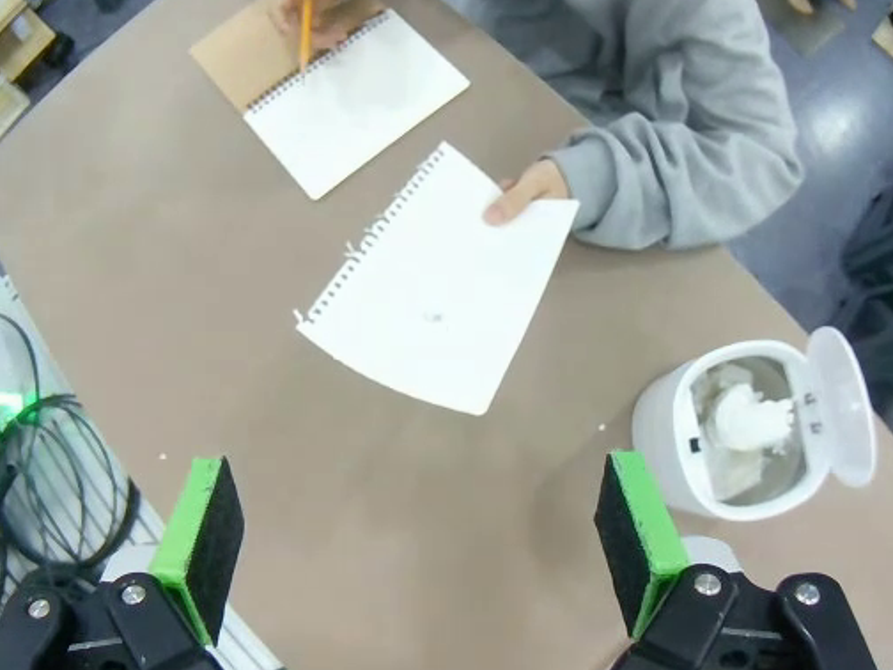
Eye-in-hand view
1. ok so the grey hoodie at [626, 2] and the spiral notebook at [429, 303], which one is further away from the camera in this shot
The grey hoodie.
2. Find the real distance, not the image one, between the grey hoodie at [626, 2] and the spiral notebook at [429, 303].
~39.7 cm.
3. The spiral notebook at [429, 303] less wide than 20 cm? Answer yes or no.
Yes.
